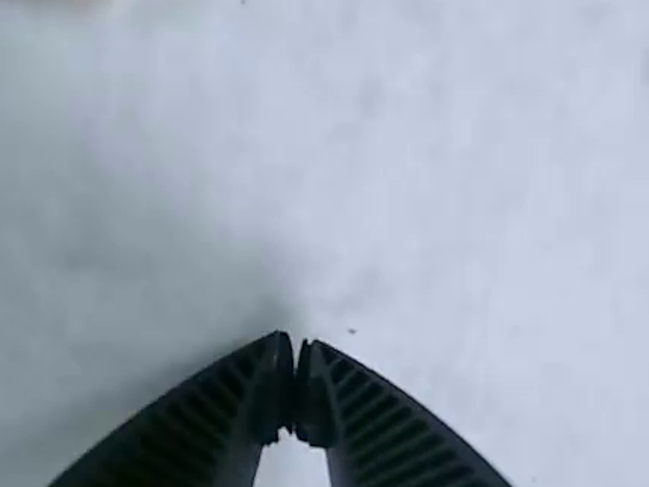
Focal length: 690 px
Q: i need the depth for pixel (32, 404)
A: 135 millimeters
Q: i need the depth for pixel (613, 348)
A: 185 millimeters
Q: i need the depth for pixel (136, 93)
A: 134 millimeters
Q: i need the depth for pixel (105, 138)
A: 133 millimeters
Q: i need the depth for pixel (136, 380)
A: 141 millimeters
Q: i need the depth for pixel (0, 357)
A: 131 millimeters
